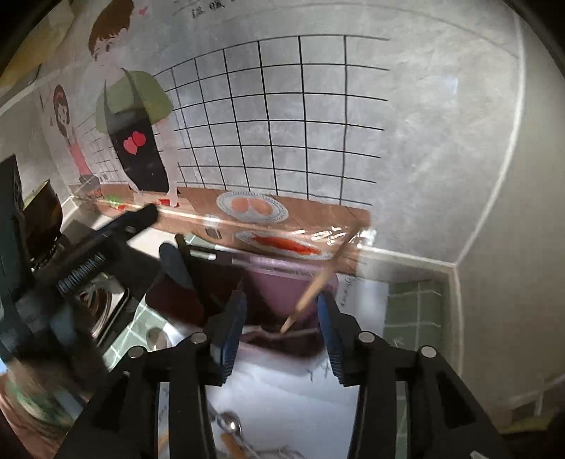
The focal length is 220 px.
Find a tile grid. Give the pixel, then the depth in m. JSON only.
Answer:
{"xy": [283, 124], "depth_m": 0.205}

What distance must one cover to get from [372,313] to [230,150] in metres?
0.286

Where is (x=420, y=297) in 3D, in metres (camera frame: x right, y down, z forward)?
(0.192, 0.080, 0.249)

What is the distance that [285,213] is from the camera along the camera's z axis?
29.5cm

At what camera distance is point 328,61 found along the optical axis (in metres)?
0.142

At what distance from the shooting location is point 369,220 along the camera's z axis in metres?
0.252

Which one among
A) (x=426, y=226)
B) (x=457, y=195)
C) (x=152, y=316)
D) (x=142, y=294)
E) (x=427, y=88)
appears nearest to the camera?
(x=427, y=88)

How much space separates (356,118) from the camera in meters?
0.173

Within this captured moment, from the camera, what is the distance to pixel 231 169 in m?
0.273

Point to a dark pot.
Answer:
(42, 208)

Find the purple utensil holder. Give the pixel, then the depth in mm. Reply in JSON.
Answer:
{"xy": [283, 286], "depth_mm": 217}

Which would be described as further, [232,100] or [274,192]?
[274,192]

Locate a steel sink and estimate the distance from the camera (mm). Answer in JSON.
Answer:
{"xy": [106, 297], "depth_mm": 313}

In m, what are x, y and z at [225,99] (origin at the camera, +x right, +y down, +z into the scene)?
(-0.063, -0.158, 0.201)

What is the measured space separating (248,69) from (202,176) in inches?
6.85

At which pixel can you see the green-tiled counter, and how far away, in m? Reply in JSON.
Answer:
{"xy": [412, 307], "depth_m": 0.247}

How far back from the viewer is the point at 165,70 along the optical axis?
18.3 centimetres

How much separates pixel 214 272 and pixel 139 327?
0.592 feet

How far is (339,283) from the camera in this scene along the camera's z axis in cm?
30.8

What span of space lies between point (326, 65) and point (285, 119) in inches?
2.87

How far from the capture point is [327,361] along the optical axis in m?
0.233

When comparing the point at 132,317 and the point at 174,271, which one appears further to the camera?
the point at 132,317

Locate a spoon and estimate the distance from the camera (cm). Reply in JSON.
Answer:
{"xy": [231, 424], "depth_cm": 18.3}
